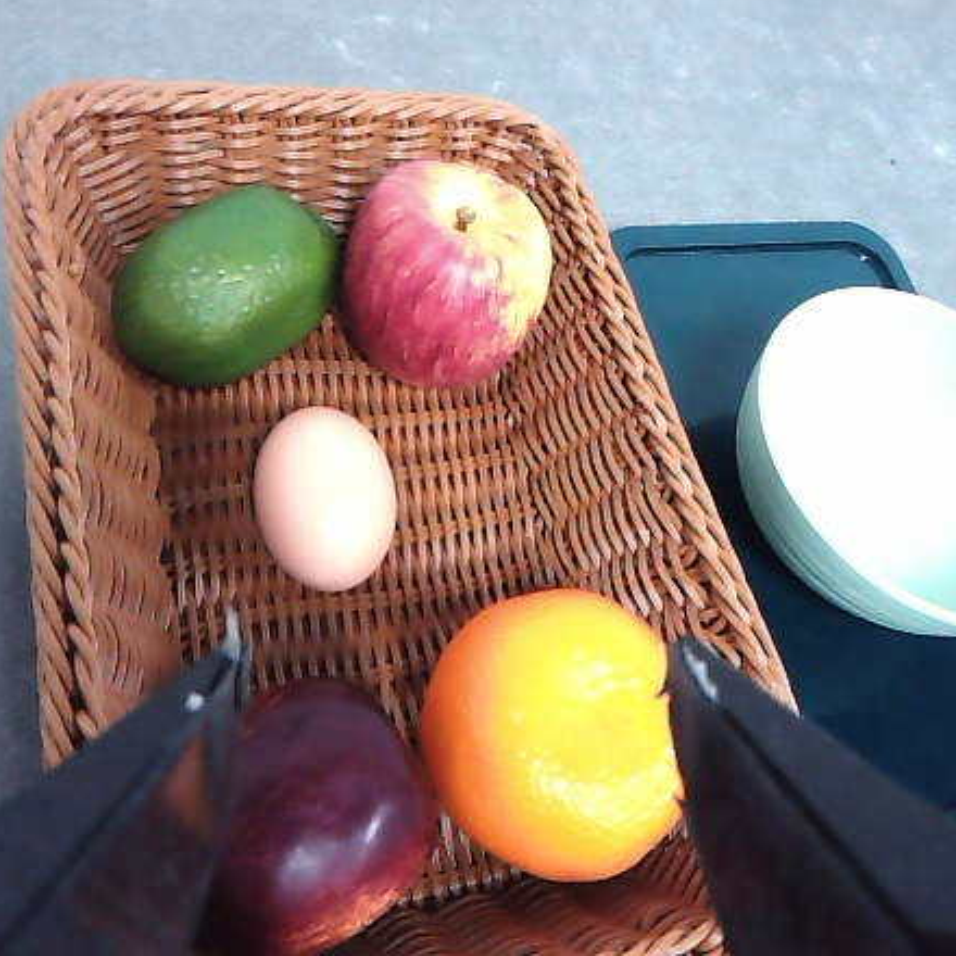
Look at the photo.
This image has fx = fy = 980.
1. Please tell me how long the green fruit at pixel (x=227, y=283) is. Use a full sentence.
The span of the green fruit at pixel (x=227, y=283) along its longest direction is 0.078 m.
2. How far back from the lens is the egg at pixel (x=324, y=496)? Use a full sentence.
In camera coordinates, the egg at pixel (x=324, y=496) has a depth of 0.296 m.
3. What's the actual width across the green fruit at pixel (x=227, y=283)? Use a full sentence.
The width of the green fruit at pixel (x=227, y=283) is 0.053 m.
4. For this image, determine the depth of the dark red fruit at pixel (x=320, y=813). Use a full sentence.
From the viewpoint of this photo, the dark red fruit at pixel (x=320, y=813) is 0.231 m away.
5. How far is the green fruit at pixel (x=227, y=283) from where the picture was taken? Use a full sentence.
The depth of the green fruit at pixel (x=227, y=283) is 0.306 m.
